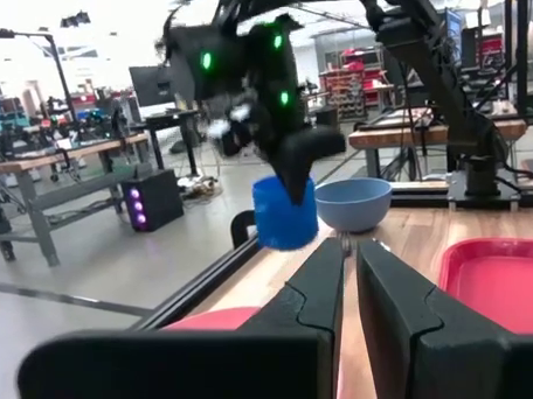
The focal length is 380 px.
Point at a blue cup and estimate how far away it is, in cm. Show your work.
Location: (284, 219)
Edge pixels: (254, 215), (316, 209)
Size in the image = √((316 − 254)² + (215 − 209)²) = 62 px
Real size ≈ 8.5 cm
Depth = focal length × real size ÷ size in the image = 380 × 8.5 ÷ 62 = 52.1 cm
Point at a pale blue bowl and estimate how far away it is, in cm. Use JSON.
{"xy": [346, 205], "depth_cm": 65.4}
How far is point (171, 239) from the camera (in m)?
3.288
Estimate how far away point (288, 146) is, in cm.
40.5
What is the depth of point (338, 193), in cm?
76.8
